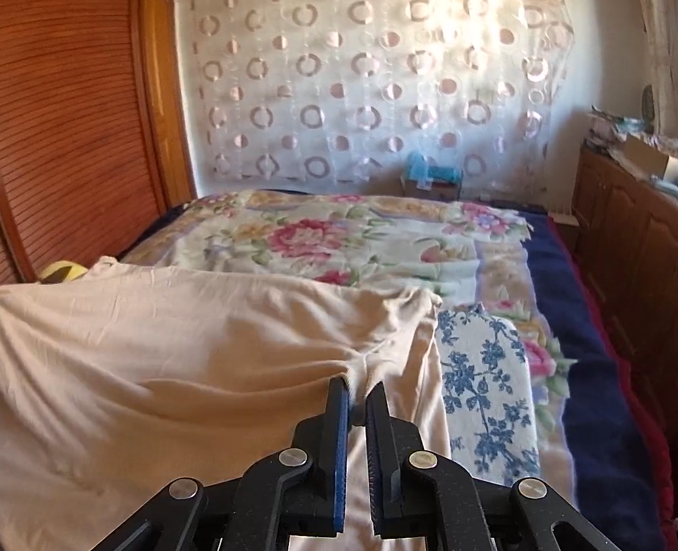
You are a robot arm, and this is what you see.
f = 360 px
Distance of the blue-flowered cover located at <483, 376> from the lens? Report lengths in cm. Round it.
29 cm.

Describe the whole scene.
A bedroom is seen from behind a black two-jawed gripper, with a large plain cloth spread in front of it over a bed with a floral cover. A pale curtain patterned with circles and rings hangs at the back. There are slatted doors on the left and cabinets with things piled on top on the right.

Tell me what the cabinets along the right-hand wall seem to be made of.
They seem to be made of wood.

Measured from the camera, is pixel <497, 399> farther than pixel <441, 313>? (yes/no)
No.

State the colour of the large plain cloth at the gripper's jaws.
It is a light peach or beige colour.

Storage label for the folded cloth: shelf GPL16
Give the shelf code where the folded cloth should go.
Shelf GPL16.

